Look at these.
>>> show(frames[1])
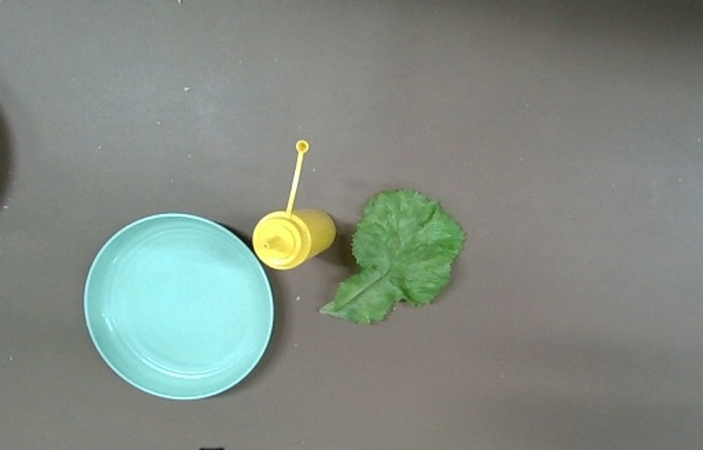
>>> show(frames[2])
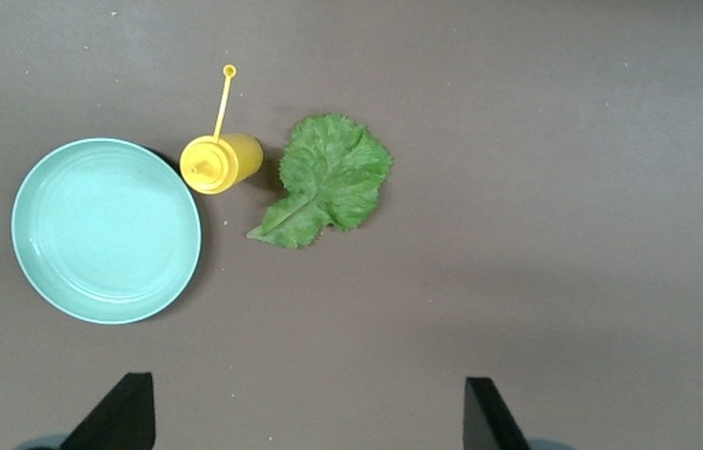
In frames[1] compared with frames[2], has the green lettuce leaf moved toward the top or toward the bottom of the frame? Toward the bottom.
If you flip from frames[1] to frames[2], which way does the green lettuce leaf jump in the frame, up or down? Up.
